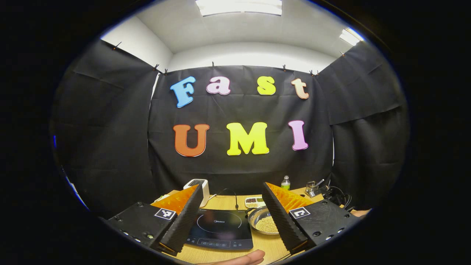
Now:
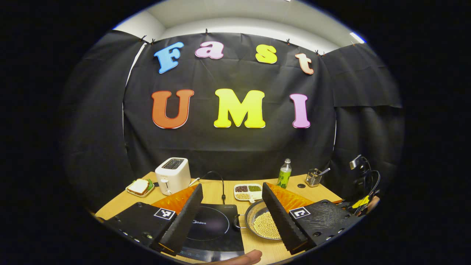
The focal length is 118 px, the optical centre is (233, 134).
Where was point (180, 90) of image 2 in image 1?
[198, 125]
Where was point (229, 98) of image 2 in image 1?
[238, 130]
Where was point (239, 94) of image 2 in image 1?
[246, 126]
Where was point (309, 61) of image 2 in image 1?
[304, 85]
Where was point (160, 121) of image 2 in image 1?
[182, 150]
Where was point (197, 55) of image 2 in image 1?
[208, 91]
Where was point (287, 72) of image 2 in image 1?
[285, 101]
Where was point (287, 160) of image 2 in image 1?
[286, 176]
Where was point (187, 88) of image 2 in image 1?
[203, 123]
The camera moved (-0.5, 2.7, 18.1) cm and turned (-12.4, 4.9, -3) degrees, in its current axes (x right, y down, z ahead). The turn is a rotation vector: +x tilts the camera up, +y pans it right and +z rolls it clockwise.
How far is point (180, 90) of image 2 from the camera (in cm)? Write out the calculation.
Same point in image 1: (198, 125)
Lens distortion: too large to triangulate
Depth: about 66.8 cm
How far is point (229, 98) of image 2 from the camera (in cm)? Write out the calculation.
Same point in image 1: (238, 130)
Lens distortion: too large to triangulate
Depth: about 70.4 cm
